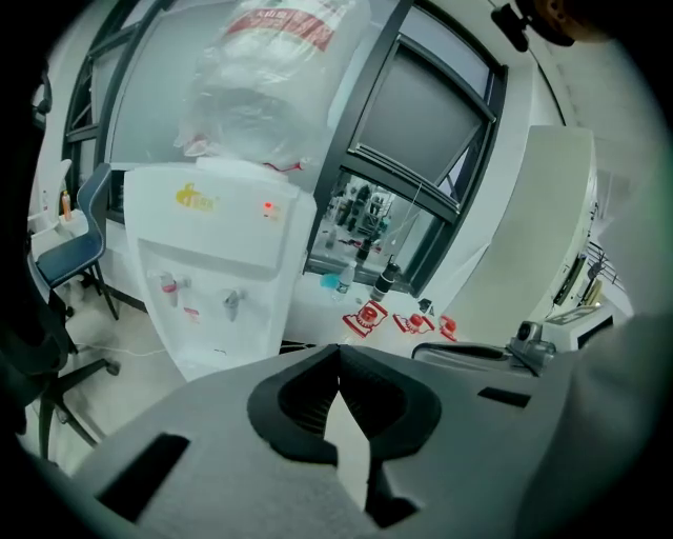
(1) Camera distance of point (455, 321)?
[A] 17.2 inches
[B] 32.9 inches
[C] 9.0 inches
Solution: B
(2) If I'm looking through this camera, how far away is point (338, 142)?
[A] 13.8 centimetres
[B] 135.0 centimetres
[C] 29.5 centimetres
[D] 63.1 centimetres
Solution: D
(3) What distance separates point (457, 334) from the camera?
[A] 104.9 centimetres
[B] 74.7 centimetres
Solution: B
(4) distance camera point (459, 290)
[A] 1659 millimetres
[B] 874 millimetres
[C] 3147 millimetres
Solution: B
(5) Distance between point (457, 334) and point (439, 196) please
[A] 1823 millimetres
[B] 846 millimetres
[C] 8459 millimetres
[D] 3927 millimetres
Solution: B
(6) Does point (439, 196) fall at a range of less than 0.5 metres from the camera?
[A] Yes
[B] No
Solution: B
